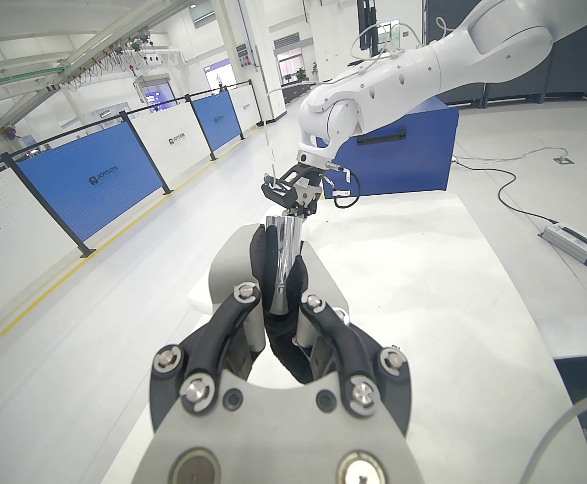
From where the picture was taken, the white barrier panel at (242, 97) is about 523 cm away.
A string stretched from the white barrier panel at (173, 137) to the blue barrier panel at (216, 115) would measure 135 cm.
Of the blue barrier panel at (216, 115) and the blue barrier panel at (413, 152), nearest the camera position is the blue barrier panel at (413, 152).
